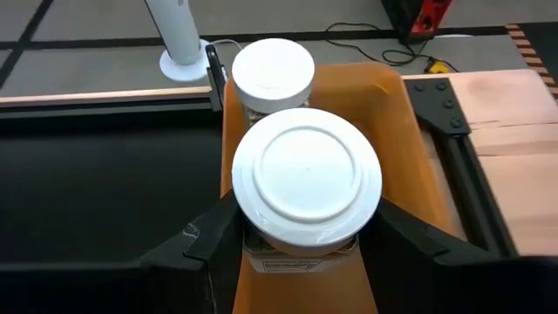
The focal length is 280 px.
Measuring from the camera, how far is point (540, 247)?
219mm

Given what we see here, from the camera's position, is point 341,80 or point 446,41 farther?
point 446,41

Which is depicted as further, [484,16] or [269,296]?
[484,16]

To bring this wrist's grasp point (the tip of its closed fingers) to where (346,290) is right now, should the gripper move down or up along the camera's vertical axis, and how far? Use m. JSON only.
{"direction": "down", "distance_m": 0.078}

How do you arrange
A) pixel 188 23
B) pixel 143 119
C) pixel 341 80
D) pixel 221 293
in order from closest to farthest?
pixel 221 293 < pixel 341 80 < pixel 143 119 < pixel 188 23

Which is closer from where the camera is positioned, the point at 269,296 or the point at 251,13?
the point at 269,296

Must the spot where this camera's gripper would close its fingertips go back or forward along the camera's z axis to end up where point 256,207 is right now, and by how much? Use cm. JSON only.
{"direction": "back", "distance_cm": 2.4}

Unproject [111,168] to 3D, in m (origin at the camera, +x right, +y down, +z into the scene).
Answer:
(-0.151, 0.012, 0.256)

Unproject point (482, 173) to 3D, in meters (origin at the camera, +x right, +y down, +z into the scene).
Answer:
(0.165, 0.014, 0.225)

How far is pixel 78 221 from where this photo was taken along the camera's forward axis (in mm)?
234

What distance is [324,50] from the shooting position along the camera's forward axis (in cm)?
151.1

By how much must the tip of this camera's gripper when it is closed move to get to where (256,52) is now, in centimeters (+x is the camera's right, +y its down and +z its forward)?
(-2.2, -7.8, 5.5)

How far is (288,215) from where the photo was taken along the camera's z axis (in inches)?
3.21

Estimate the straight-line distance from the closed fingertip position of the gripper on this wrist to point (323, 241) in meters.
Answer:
0.029

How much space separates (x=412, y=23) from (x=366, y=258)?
63.18 inches

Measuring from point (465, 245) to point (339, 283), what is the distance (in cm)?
15.8

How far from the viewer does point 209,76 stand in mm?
270

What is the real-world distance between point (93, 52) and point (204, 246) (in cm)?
187.1

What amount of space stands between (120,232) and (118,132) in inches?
3.96

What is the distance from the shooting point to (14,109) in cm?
27.0

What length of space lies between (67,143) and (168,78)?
127.4cm

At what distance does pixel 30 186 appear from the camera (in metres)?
0.250

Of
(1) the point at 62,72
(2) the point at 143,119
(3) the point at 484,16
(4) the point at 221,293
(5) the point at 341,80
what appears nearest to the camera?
(4) the point at 221,293

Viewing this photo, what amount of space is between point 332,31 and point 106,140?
154.7 centimetres

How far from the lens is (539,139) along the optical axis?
26.3 centimetres

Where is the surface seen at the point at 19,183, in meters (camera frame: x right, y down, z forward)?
(-0.230, 0.025, 0.251)

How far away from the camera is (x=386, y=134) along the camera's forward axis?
0.743 feet
